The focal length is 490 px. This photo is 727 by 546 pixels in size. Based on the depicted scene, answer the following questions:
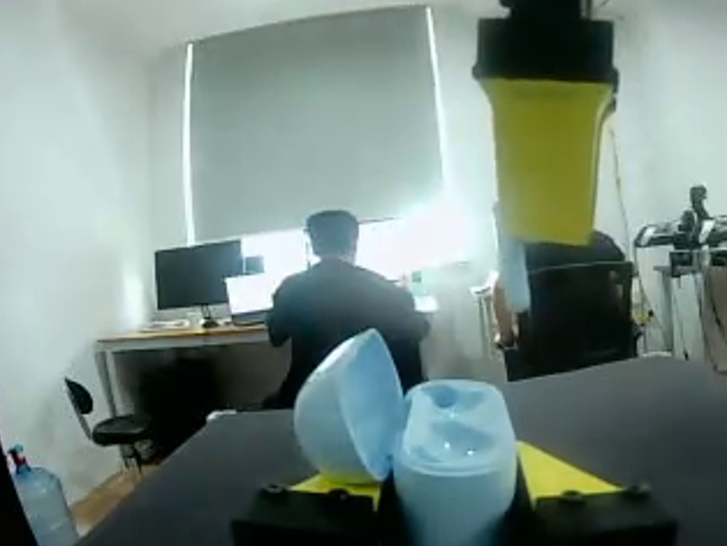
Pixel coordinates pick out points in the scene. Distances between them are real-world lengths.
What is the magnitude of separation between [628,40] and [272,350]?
110.92 inches

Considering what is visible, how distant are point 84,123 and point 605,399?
2.597m

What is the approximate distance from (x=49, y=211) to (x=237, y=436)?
1941 millimetres

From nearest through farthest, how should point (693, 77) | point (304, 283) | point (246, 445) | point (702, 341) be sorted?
point (246, 445) → point (304, 283) → point (702, 341) → point (693, 77)

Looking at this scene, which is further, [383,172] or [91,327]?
[383,172]

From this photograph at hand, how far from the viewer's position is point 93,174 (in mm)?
2270

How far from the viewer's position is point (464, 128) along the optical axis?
8.591 feet

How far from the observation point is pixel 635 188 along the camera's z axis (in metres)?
2.504

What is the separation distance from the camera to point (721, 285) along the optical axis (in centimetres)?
167.7

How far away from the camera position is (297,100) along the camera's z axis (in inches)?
106.12

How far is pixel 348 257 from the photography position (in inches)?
69.87

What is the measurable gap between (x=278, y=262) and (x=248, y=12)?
4.806 ft

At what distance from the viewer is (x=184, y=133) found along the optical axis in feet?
9.115

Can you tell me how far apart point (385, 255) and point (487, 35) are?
2.402 meters

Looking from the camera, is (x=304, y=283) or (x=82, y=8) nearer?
(x=304, y=283)

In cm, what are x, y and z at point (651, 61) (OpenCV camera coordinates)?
(174.0, -133.9, 243.2)

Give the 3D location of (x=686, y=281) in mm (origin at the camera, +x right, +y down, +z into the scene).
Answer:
(1528, 46, 1958)

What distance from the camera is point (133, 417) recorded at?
1.834 meters

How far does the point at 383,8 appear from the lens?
2635mm

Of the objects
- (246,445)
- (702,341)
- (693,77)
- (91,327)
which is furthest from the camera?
(693,77)

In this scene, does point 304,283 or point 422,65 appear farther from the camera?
point 422,65

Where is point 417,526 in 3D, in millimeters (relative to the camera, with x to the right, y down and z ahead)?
(9, 52, 89)

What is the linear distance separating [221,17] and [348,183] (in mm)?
1277
